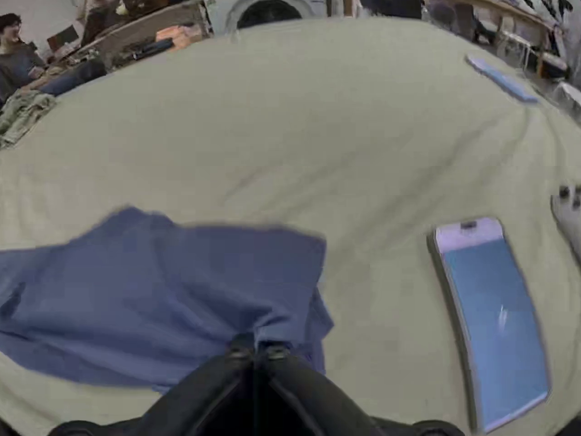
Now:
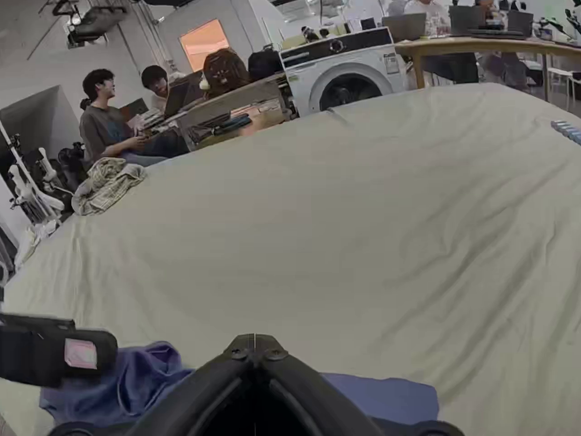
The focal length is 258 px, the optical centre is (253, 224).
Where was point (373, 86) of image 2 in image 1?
[295, 13]
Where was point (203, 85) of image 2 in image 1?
[121, 11]
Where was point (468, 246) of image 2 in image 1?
[278, 141]
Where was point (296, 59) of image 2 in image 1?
out of view
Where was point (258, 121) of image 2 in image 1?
[182, 45]
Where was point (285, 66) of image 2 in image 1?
out of view
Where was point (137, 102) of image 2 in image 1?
[68, 29]
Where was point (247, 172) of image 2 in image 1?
[129, 91]
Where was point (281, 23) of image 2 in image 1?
out of view
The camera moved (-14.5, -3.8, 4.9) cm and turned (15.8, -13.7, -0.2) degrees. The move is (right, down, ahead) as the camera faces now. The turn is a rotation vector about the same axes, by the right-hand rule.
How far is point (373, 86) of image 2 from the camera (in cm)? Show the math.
In image 1: (295, 13)
Lens distortion: too large to triangulate
Estimated depth ≈ 112.1 cm
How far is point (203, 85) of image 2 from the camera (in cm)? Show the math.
In image 1: (121, 11)
Lens distortion: too large to triangulate
Estimated depth ≈ 134.9 cm
